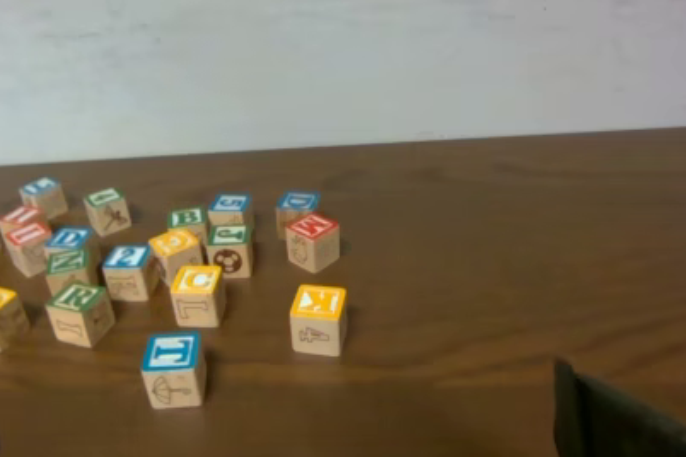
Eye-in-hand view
If the image is turned a quarter turn counterclockwise, does the wooden block at (x=316, y=318) end up higher or lower than the cube at (x=77, y=309)?
Higher

Swiping the cube at (x=77, y=309) away from the gripper: right or left, from the camera's view?
Left

